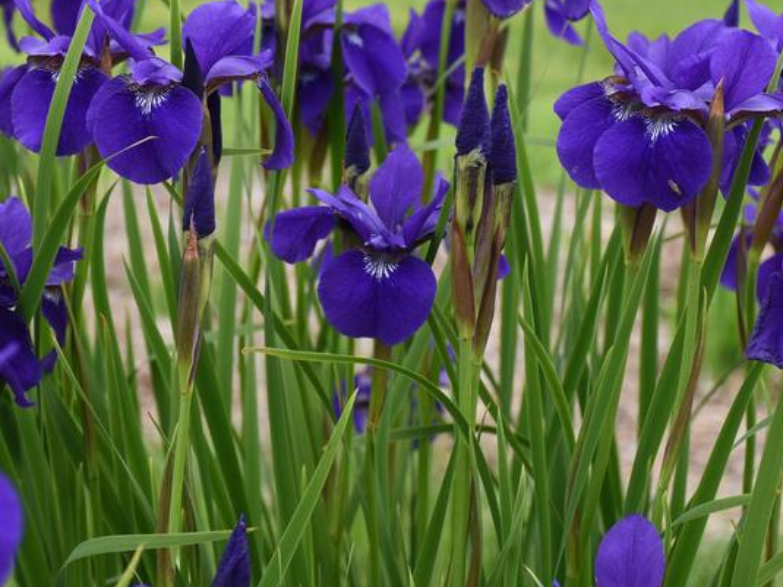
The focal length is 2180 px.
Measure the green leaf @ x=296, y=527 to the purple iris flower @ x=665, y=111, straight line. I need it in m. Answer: 0.194
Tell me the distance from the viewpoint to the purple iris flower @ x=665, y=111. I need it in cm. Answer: 76.5
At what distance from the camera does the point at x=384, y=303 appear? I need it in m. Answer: 0.799
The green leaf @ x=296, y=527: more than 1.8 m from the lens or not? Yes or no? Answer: no
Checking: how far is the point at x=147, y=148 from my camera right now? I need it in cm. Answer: 75.8
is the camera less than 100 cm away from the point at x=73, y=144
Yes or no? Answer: yes
